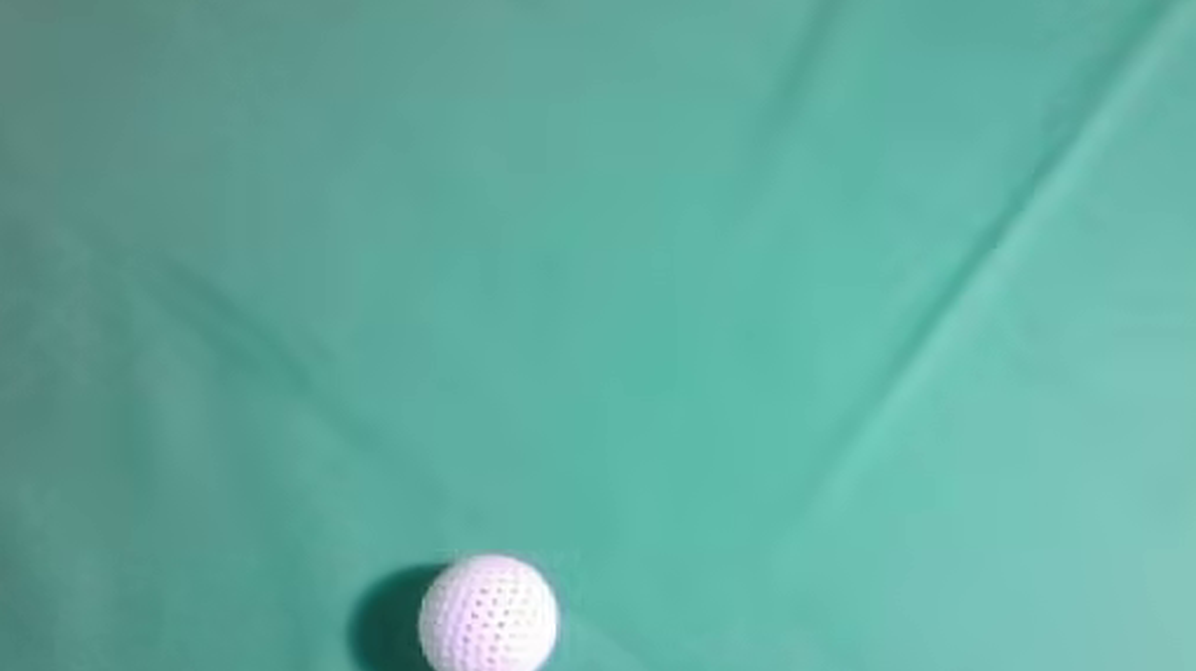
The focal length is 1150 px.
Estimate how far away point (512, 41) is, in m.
0.388
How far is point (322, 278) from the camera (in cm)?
36.8
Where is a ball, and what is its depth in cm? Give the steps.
Position in the image: (491, 622)
Edge pixels: (416, 622), (559, 622)
Size in the image = 559 - 416 = 143 px
Physical size ≈ 4.1 cm
Depth = focal length * physical size / size in the image = 1150 * 4.1 / 143 = 33.0 cm
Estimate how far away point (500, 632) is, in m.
0.318
